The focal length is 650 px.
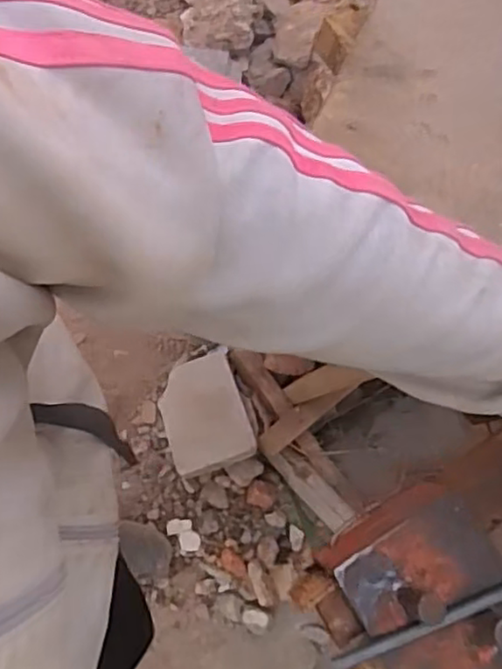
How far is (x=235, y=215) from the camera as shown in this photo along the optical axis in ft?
0.77

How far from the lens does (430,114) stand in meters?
0.48

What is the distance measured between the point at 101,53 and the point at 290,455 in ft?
3.90

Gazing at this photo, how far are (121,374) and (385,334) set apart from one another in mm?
1145

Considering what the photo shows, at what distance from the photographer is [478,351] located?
303 millimetres

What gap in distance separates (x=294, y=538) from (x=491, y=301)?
1.14m

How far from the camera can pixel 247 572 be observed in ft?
4.39

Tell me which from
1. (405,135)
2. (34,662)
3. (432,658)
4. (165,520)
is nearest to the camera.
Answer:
(34,662)

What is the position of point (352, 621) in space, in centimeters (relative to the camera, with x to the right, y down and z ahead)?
(5.4, 15.7, 40.8)

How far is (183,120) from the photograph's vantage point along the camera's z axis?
0.21m

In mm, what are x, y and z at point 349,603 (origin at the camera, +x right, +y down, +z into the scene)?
(53, 147, 406)

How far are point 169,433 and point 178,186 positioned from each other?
1.14m

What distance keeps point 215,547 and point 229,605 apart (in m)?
0.10

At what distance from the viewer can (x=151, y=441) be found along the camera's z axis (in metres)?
1.35

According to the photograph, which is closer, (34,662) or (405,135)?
(34,662)

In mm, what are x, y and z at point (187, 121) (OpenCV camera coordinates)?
(-21, -72, 209)

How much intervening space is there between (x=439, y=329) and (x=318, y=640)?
1.23 m

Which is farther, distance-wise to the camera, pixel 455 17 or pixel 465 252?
pixel 455 17

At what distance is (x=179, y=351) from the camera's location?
140.0 cm

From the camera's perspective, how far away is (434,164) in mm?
471

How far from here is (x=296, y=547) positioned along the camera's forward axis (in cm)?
136.0

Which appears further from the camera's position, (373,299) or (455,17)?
(455,17)

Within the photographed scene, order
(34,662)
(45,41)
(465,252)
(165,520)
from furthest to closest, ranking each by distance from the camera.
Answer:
(165,520) > (465,252) > (34,662) > (45,41)
